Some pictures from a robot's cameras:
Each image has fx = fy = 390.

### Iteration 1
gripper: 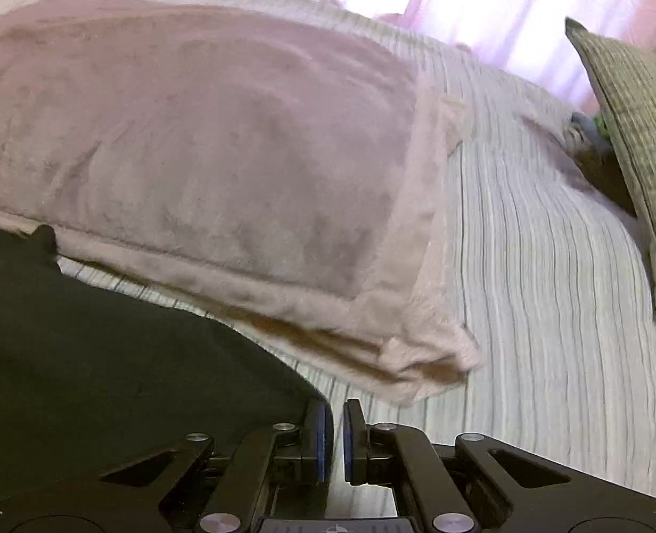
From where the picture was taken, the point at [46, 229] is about 22.6 centimeters away.

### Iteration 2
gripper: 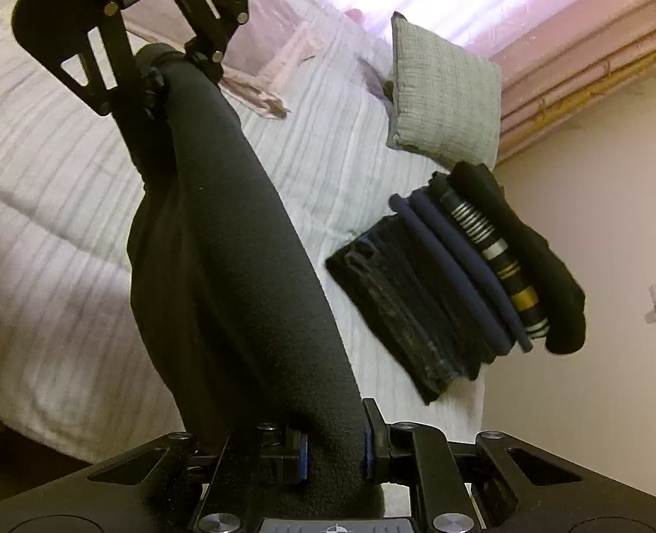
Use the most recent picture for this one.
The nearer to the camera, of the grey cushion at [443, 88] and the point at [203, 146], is the point at [203, 146].
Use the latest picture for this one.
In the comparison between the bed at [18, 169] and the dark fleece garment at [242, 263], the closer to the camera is the dark fleece garment.
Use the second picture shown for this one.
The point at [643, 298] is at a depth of 129.6 centimeters.
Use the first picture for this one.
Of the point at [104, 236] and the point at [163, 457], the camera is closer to the point at [163, 457].
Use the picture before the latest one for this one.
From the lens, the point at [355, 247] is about 24.2 centimeters away.
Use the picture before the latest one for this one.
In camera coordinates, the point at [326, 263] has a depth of 23.8 centimeters.
